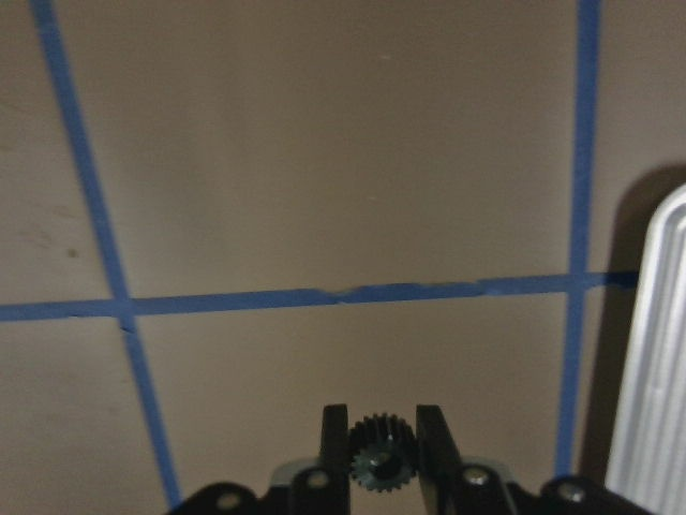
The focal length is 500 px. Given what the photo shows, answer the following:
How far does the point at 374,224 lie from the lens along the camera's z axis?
0.250 metres

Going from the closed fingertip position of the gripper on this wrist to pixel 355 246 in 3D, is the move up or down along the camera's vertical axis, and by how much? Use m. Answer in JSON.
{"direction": "up", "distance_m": 0.063}

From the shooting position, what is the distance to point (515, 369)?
0.278 m

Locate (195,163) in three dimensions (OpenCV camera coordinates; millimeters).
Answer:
(-72, -45, 241)

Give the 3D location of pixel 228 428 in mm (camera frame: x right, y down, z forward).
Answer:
(-69, 101, 294)

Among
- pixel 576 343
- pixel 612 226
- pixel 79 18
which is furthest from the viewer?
pixel 576 343

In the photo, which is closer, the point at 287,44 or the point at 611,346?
the point at 287,44

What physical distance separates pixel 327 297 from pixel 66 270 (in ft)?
0.450

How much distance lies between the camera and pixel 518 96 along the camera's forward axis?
0.229 metres

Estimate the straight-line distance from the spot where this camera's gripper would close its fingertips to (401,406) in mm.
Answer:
131

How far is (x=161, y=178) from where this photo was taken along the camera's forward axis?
0.799ft

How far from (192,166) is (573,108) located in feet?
0.596

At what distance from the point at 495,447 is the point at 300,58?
0.241 meters

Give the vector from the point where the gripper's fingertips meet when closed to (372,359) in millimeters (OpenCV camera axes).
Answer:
(3, -1, 117)

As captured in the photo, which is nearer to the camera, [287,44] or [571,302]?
[287,44]

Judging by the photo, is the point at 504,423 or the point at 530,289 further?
the point at 504,423

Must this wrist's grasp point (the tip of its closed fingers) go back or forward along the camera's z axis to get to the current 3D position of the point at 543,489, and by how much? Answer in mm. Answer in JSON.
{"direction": "back", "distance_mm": 54}

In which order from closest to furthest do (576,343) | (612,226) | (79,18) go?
(79,18)
(612,226)
(576,343)

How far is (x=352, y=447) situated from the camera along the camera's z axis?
14.6cm

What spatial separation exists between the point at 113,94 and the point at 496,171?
0.603 ft

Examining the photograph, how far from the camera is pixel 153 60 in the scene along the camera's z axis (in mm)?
225

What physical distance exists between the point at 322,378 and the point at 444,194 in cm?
12.2

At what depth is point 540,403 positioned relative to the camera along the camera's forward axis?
11.23 inches

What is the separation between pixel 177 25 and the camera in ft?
0.720

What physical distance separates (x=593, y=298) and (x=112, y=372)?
0.267 meters

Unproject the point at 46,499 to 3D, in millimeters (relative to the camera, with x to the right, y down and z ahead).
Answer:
(-190, 154, 315)

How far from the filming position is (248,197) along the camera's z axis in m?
0.246
